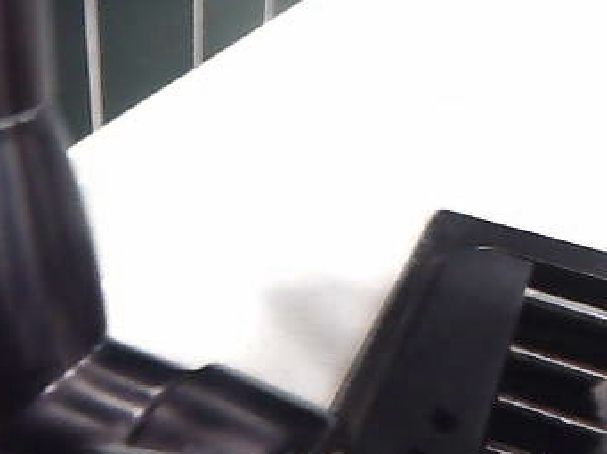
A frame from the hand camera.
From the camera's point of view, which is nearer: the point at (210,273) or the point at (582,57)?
The point at (210,273).

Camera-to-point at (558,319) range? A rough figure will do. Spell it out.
Three hundred fifty-four millimetres.

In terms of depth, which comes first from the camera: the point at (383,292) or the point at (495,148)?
The point at (383,292).

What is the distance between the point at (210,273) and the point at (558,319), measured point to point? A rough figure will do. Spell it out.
One hundred fifty-three millimetres.

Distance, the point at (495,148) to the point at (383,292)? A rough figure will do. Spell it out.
One hundred sixty-six millimetres.

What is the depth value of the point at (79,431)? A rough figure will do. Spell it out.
One hundred sixty-two millimetres.

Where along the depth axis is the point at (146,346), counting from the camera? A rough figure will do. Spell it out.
Three hundred ten millimetres.

